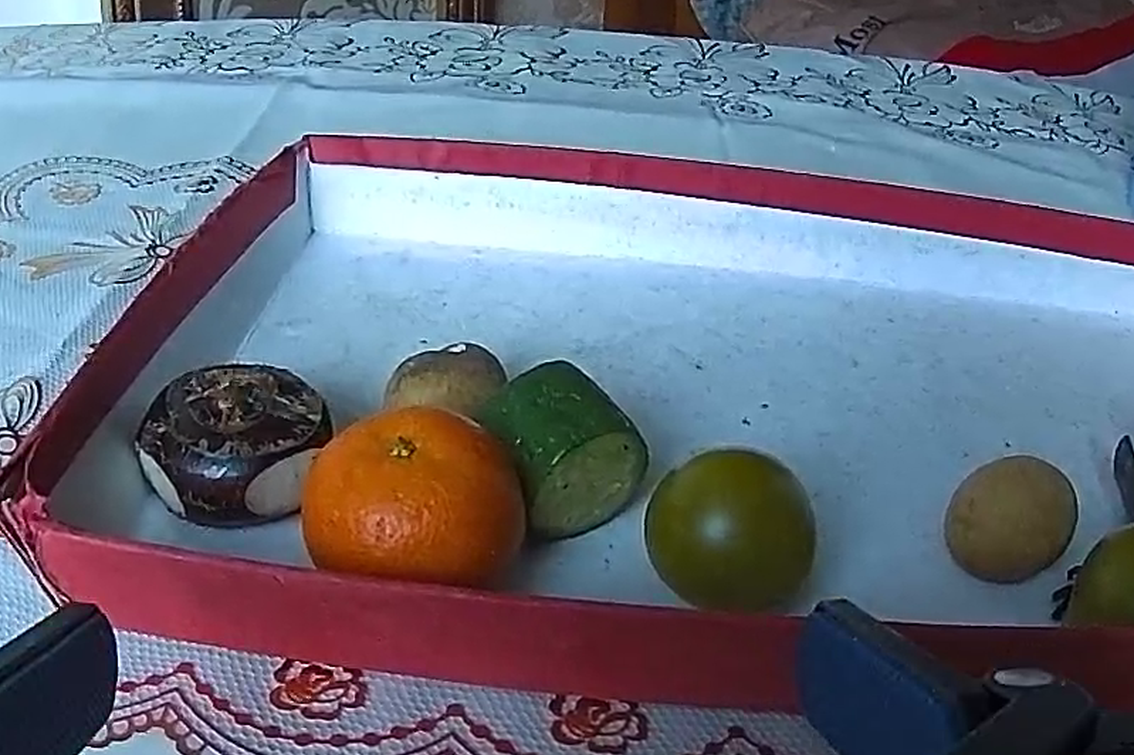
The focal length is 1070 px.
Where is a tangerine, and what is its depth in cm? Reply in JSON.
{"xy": [412, 491], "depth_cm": 19.6}
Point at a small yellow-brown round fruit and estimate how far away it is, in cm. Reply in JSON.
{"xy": [459, 376], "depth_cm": 23.8}
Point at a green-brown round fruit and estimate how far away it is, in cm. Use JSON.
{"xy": [727, 517], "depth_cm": 19.7}
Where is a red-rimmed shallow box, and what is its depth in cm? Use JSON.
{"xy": [862, 331], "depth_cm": 30.4}
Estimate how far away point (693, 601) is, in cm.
20.1
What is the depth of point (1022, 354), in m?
0.30
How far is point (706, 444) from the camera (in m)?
0.26
